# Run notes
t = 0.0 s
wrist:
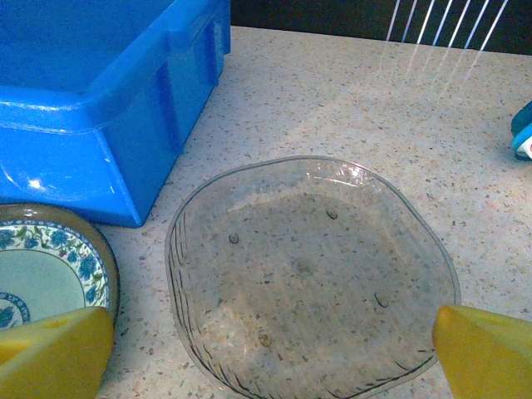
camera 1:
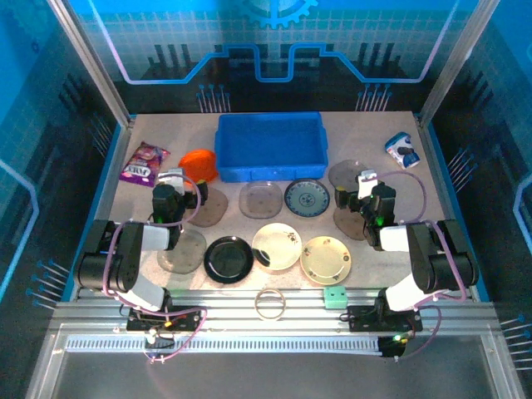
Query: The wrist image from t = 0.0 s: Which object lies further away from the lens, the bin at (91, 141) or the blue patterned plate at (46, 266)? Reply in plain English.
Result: The more distant is the blue patterned plate.
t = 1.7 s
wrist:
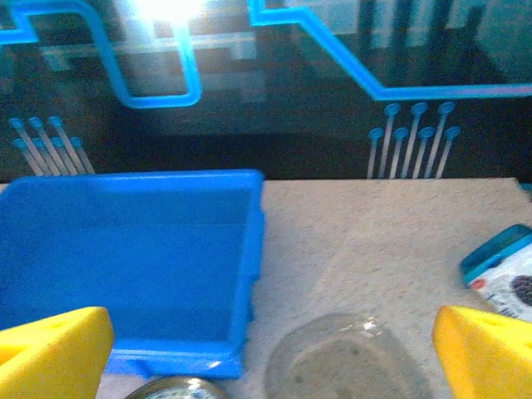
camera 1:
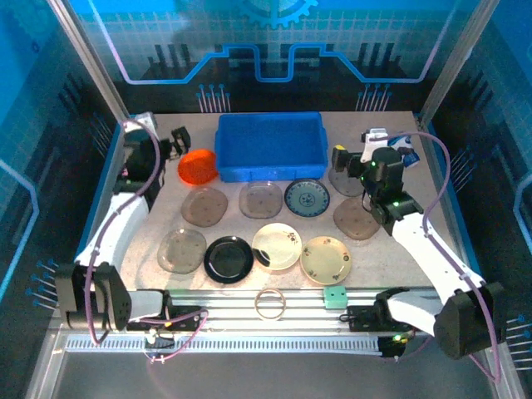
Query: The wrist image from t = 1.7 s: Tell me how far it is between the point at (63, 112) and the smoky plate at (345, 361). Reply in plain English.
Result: 54.7 cm
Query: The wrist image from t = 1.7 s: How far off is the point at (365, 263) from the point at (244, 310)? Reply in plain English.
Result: roughly 20.6 cm
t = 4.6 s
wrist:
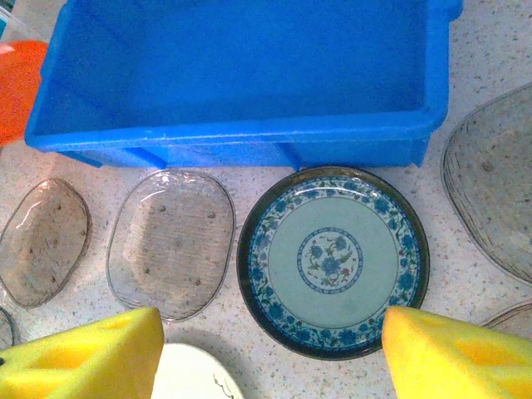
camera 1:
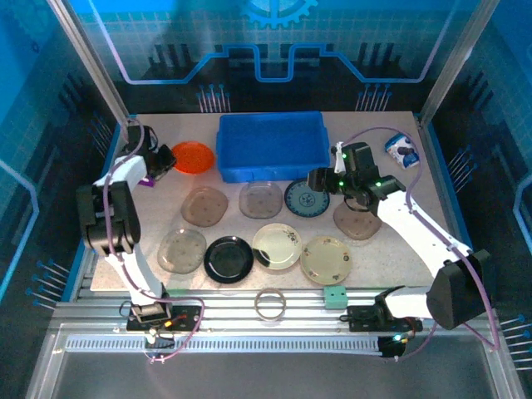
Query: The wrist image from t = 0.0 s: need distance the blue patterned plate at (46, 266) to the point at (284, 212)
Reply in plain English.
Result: About 14.3 cm, straight-line.
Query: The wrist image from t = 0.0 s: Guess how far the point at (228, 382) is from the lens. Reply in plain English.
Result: That's 14.9 cm.
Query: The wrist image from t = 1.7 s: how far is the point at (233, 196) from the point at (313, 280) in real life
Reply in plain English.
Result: 15.5 cm
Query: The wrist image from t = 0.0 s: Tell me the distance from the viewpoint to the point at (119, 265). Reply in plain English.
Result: Looks like 18.7 cm.
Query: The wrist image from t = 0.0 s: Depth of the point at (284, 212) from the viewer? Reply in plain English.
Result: 21.6 cm, roughly.
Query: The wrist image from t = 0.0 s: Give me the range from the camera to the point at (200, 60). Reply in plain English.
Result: I'd say 24.6 cm.
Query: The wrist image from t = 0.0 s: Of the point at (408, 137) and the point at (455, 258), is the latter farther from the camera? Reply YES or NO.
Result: NO.
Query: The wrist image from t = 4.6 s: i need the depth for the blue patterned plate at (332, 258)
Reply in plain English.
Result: The depth is 26.5 cm.
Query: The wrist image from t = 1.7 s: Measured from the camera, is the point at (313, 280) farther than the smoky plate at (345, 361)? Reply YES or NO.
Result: YES.
